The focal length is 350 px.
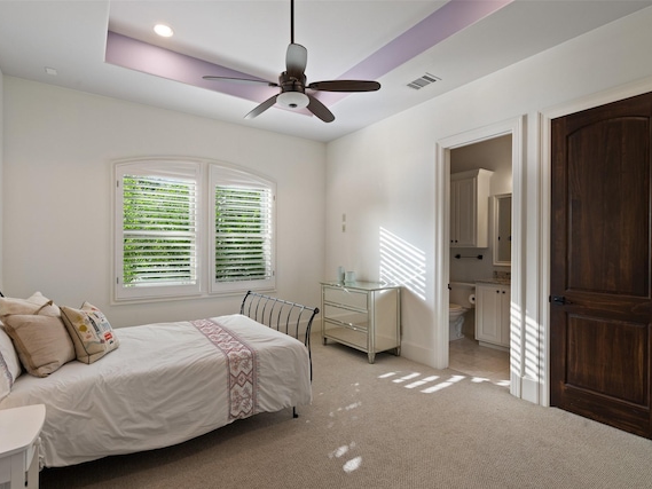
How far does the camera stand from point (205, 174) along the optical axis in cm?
439

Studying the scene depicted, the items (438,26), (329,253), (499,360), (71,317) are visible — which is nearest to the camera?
(71,317)

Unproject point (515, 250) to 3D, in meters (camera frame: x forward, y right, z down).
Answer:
(3.23, 1.69, 0.05)

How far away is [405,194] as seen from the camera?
169 inches

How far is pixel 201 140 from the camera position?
4.38m

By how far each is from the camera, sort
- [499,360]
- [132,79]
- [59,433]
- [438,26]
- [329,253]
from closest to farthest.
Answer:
1. [59,433]
2. [438,26]
3. [132,79]
4. [499,360]
5. [329,253]

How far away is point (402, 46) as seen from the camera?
3.09 m

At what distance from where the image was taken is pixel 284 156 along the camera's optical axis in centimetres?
513

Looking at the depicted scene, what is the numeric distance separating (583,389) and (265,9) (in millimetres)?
3827

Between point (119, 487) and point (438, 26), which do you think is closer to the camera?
point (119, 487)

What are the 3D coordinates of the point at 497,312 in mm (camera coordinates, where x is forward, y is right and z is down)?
(4696, 2236, 883)

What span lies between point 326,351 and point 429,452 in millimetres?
2303

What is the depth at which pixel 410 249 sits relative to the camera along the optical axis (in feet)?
13.8

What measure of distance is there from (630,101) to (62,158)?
496cm

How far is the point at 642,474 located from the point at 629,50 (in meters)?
2.77

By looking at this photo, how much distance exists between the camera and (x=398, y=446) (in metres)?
2.42

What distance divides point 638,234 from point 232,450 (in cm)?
319

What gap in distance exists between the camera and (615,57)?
2.64m

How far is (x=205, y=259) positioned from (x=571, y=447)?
154 inches

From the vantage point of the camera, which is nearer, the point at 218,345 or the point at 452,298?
the point at 218,345

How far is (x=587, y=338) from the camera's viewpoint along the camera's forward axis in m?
2.83

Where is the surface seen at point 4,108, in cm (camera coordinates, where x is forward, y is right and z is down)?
(323, -304, -129)

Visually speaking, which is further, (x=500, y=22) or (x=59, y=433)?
(x=500, y=22)
